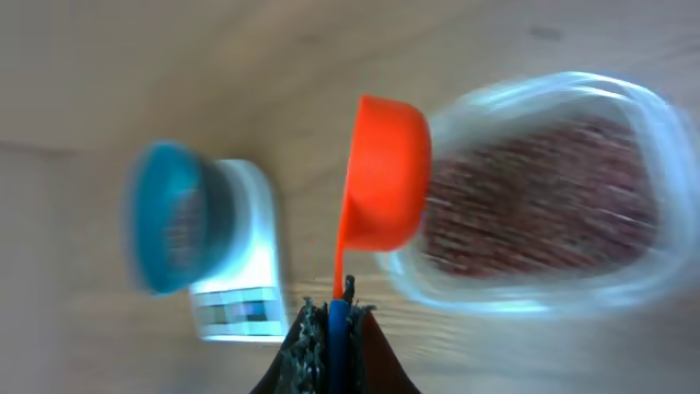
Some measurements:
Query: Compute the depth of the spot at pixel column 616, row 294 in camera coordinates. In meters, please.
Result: 0.210 meters
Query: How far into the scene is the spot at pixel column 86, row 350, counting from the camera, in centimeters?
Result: 79.1 centimeters
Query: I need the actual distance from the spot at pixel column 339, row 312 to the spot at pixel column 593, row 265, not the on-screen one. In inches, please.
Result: 7.5 inches
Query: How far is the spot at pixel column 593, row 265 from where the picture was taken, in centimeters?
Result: 20.5 centimeters
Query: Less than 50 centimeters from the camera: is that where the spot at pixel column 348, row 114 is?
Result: yes
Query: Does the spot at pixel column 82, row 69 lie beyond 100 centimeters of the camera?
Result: no
